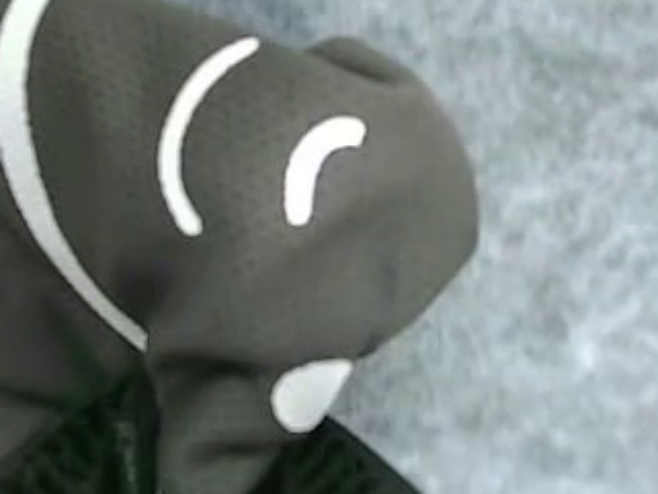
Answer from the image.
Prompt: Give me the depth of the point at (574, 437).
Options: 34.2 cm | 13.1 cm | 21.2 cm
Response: 13.1 cm

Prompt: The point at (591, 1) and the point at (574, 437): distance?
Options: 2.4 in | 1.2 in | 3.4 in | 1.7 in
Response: 2.4 in

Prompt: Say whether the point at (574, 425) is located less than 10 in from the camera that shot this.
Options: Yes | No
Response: Yes

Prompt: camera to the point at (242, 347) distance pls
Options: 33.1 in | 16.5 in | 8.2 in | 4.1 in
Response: 4.1 in

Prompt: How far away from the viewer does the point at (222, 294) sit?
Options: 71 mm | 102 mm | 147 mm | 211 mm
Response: 102 mm

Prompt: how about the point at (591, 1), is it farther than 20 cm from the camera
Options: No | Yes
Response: No

